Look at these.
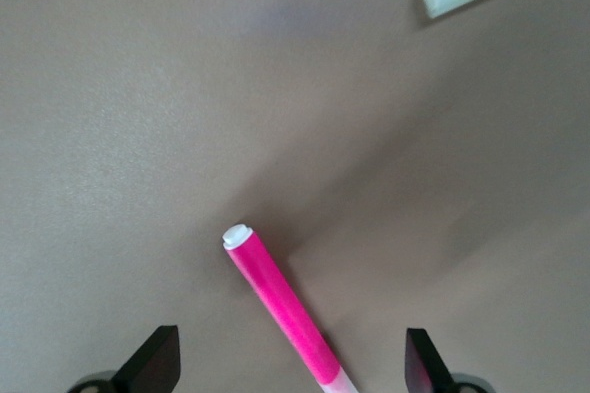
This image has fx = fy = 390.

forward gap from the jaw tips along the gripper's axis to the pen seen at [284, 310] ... 1.1in
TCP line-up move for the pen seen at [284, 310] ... 0.3in left, then 0.0in up
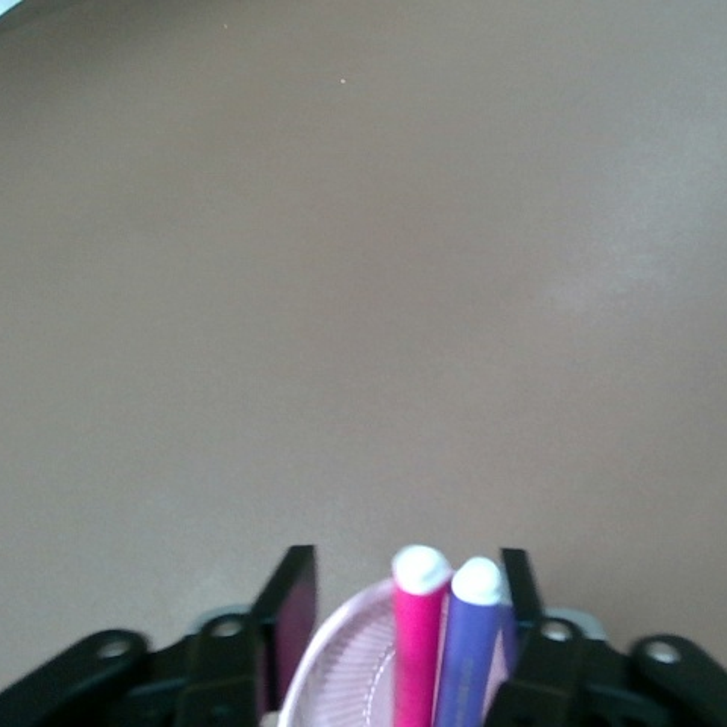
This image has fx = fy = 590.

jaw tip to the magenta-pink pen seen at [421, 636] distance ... 0.6in
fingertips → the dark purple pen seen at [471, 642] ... 1.0in
